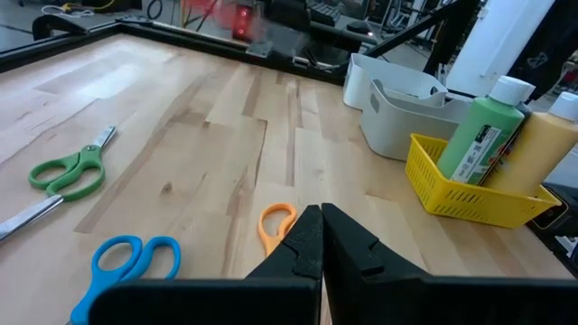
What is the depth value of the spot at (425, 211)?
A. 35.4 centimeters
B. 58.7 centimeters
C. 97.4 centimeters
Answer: A
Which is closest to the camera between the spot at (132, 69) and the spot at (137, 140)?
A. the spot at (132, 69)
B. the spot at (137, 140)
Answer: B
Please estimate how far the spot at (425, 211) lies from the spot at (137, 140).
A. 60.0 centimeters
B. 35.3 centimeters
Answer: B
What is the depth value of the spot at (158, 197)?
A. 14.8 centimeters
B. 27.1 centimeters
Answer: B
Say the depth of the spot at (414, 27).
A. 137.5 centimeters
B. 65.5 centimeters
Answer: B
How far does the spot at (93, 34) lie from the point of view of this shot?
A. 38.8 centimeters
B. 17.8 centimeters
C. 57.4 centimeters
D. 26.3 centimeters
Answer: C
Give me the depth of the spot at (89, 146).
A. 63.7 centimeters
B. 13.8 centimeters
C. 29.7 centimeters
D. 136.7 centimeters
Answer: C
